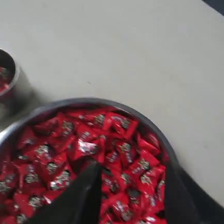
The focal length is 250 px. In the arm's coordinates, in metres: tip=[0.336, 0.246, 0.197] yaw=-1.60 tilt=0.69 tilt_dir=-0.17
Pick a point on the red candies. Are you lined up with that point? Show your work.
Red candies: at (126, 156)
Going straight down, the gripper lands at: (111, 192)
Offset right in the image ≈ 0.017 m
Offset up in the image ≈ 0.044 m
Image right, in the arm's axes = (cos(yaw), sin(yaw)) = (cos(-1.60), sin(-1.60)) = (-0.029, -1.000)
Image up, in the arm's axes = (-sin(yaw), cos(yaw)) = (1.000, -0.029)
Move = offset right · image right + offset up · image up = 0.017 · (-0.029, -1.000) + 0.044 · (1.000, -0.029) = (0.044, -0.018) m
New position = tip + move = (0.336, 0.246) + (0.044, -0.018) = (0.380, 0.228) m
Length of the move = √(0.044² + (-0.018)²) = 0.048 m
Lined up (within 0.02 m)? 0.048 ≥ 0.02, so no
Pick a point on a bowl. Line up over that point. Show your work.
Bowl: at (1, 142)
Going straight down, the gripper lands at: (111, 192)
Offset right in the image ≈ -0.127 m
Offset up in the image ≈ 0.051 m
Image right, in the arm's axes = (cos(yaw), sin(yaw)) = (cos(-1.60), sin(-1.60)) = (-0.029, -1.000)
Image up, in the arm's axes = (-sin(yaw), cos(yaw)) = (1.000, -0.029)
Move = offset right · image right + offset up · image up = -0.127 · (-0.029, -1.000) + 0.051 · (1.000, -0.029) = (0.055, 0.126) m
New position = tip + move = (0.336, 0.246) + (0.055, 0.126) = (0.391, 0.372) m
Length of the move = √(0.055² + 0.126²) = 0.137 m
Lined up to begin with (within 0.02 m)? 0.137 ≥ 0.02, so no
